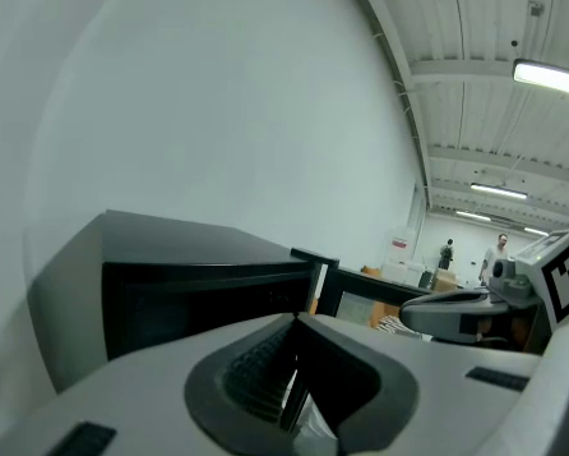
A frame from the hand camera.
<question>Is the point at (454, 337) out past 30 cm from the camera? Answer yes or no.</question>
<answer>No.</answer>
<question>I need to know: is the point at (397, 69) nearer the camera than the point at (319, 308) is? Answer yes or no.</question>
<answer>No.</answer>
<question>Camera-wise, the point at (457, 205) or the point at (354, 114), which is closer? Use a full sentence.</question>
<answer>Of the point at (457, 205) and the point at (354, 114), the lower depth value goes to the point at (354, 114).</answer>
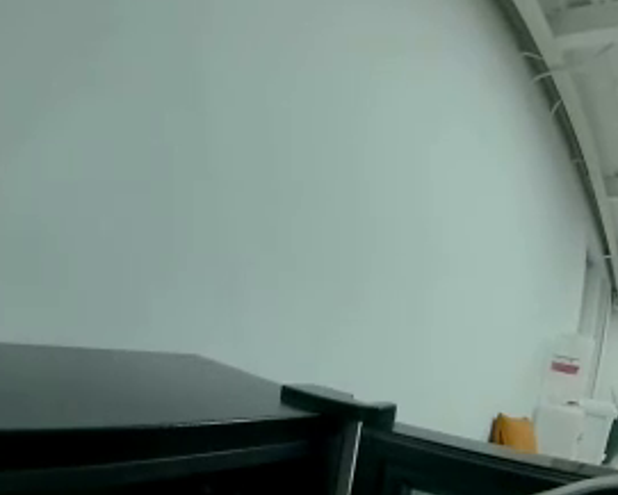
<question>Is the point at (557, 434) out past 80 cm from the camera? Answer yes or no.</question>
<answer>Yes.</answer>
<question>I need to know: is the point at (543, 281) nearer the camera than the point at (263, 425) is? Answer yes or no.</question>
<answer>No.</answer>
<question>Camera-wise, the point at (603, 90) or the point at (208, 128), which is closer? Use a full sentence.</question>
<answer>Of the point at (603, 90) and the point at (208, 128), the lower depth value goes to the point at (208, 128).</answer>
